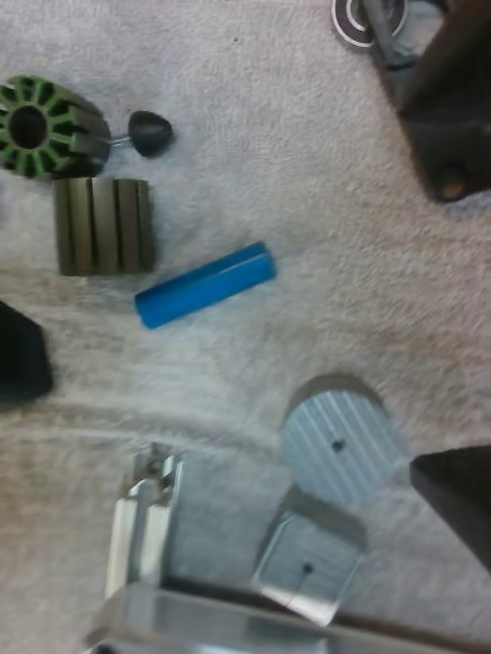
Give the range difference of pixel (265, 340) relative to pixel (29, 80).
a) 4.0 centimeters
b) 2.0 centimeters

a

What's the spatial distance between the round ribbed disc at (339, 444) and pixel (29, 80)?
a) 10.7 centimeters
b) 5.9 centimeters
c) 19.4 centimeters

c

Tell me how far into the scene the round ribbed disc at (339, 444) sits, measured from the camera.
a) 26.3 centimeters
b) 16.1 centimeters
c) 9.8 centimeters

a

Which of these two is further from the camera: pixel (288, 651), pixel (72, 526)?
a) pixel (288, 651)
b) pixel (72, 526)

b

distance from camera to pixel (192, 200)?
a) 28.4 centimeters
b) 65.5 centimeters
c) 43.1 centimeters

a

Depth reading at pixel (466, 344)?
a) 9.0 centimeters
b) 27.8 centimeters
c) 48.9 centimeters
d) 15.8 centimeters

b

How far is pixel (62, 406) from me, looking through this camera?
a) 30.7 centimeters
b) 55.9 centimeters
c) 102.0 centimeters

a

